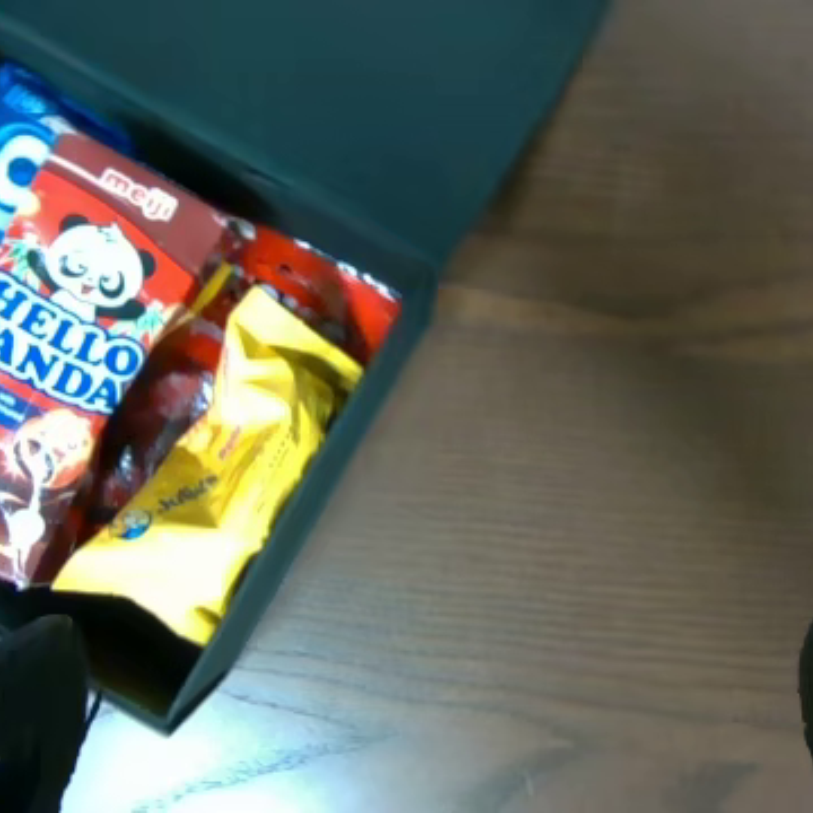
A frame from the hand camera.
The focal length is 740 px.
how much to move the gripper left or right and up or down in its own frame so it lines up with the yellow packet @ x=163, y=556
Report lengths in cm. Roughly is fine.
left: 9 cm / down: 8 cm
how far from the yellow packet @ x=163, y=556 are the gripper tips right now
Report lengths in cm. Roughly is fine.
17 cm
